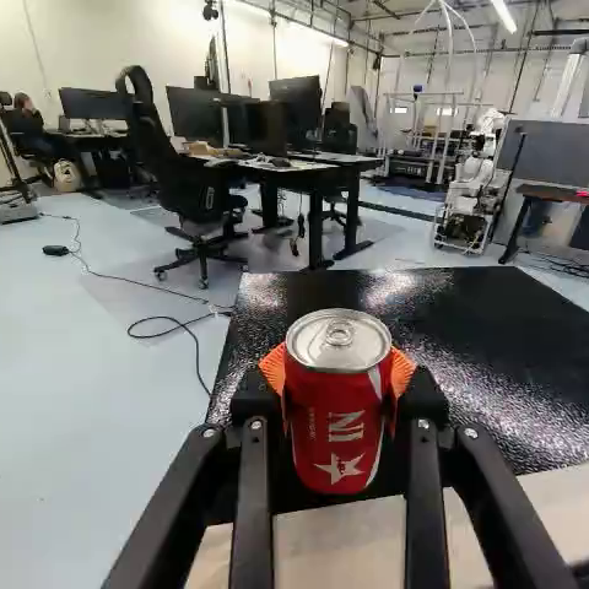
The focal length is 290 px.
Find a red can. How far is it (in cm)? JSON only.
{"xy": [339, 349], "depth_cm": 14.8}
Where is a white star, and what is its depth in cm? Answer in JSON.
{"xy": [349, 469], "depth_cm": 16.9}
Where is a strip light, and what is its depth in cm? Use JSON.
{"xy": [504, 15], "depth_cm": 497.6}
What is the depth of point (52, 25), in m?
3.44
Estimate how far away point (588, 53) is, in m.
2.27
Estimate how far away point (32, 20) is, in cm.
330.0
